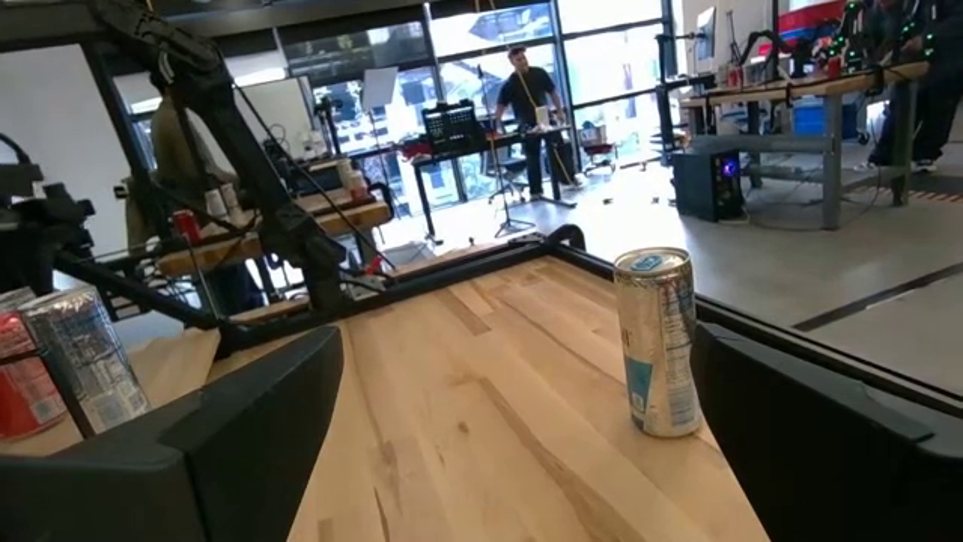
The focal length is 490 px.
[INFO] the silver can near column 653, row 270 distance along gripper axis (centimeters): 20.9
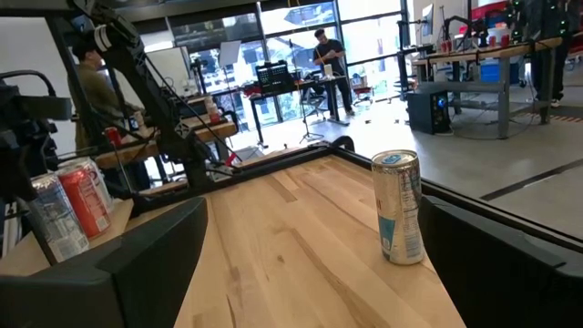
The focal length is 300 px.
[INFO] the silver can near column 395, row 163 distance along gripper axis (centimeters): 21.0
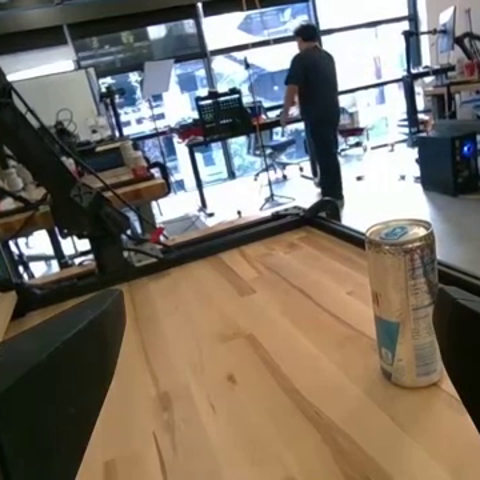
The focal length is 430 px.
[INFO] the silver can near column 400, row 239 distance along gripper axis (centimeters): 20.9
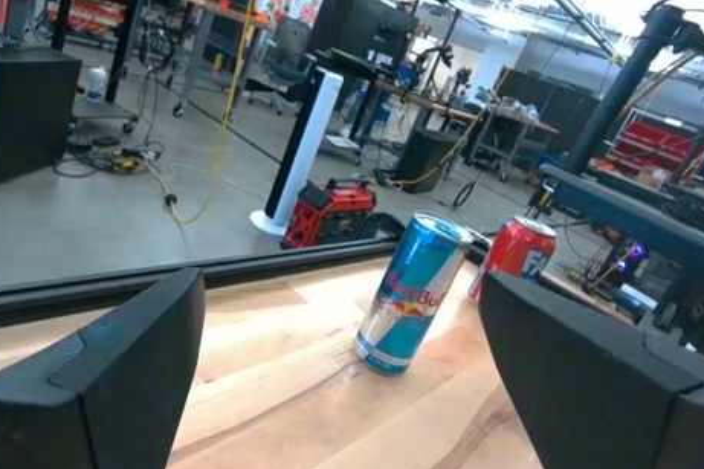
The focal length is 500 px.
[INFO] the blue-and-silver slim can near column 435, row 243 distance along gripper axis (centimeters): 25.0
